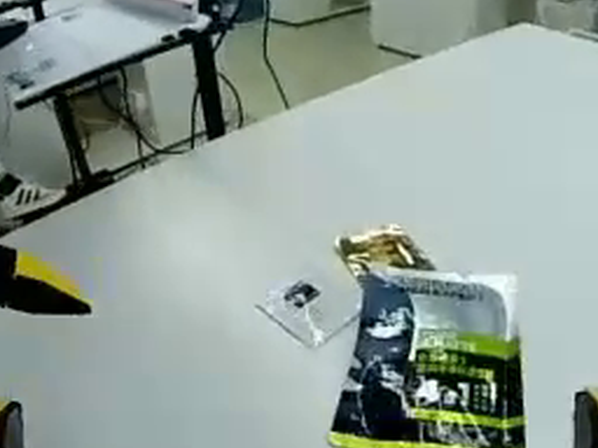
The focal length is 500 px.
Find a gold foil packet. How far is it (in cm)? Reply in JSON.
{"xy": [374, 246], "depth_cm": 41.7}
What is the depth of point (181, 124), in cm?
224.4
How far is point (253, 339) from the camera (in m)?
0.34
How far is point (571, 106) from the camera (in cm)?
63.1
